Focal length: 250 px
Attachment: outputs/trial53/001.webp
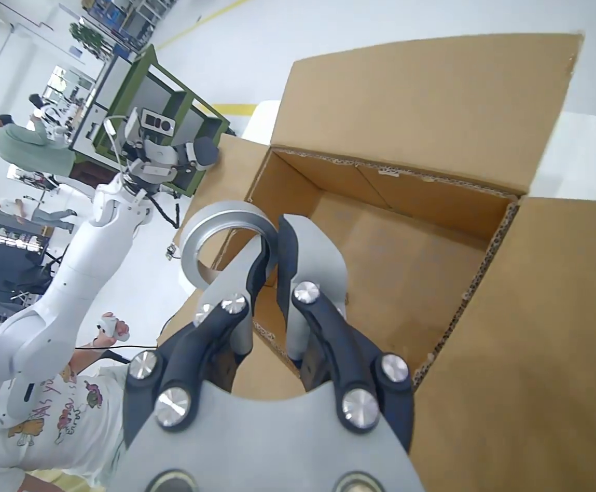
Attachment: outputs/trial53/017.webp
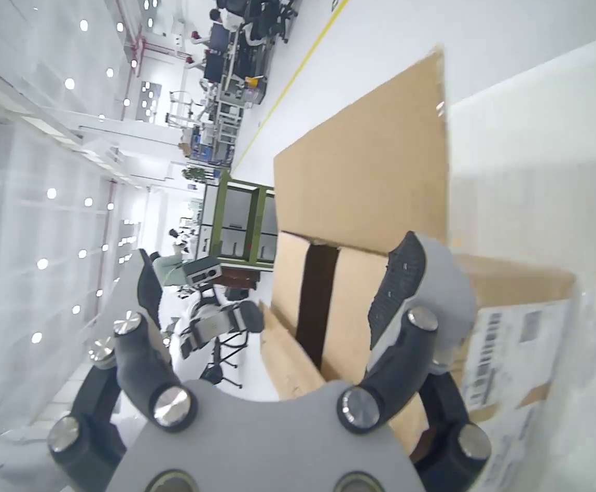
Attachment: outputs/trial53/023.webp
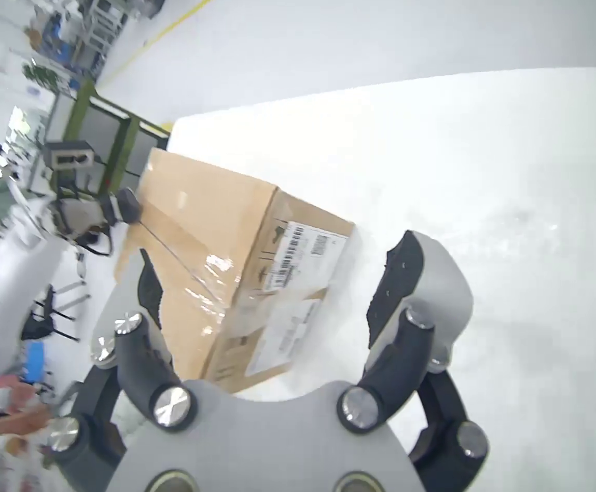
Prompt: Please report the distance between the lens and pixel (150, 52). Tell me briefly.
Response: Around 302.9 cm.

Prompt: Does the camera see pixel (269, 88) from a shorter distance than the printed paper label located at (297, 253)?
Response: No.

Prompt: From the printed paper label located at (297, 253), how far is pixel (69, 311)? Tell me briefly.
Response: Around 380.9 cm.

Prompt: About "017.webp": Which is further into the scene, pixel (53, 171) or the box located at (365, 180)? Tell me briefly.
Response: I'd go with pixel (53, 171).

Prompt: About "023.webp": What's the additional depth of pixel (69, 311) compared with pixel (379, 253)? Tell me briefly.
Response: Pixel (69, 311) is farther by 241.6 cm.

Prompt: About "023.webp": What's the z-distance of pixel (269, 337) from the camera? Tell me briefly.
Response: About 29.3 cm from the camera.

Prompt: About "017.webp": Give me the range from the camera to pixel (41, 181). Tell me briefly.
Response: I'd say 427.9 cm.

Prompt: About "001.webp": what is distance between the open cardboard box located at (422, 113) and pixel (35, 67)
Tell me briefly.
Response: Roughly 706.3 cm in a straight line.

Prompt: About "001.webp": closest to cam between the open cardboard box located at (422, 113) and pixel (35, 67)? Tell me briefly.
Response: That's the open cardboard box located at (422, 113).

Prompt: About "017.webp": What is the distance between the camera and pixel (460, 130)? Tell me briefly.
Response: It's 31.1 cm away.

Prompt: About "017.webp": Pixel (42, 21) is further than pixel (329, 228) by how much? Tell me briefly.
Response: I'd say 289.7 cm.

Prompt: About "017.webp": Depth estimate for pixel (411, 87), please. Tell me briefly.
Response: Depth: 13.8 cm.

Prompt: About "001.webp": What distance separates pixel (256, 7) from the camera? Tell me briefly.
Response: It's 223.1 cm away.

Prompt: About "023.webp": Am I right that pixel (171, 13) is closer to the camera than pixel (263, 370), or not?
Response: No.

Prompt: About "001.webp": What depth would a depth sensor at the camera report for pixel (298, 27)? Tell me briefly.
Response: Roughly 177.0 cm.

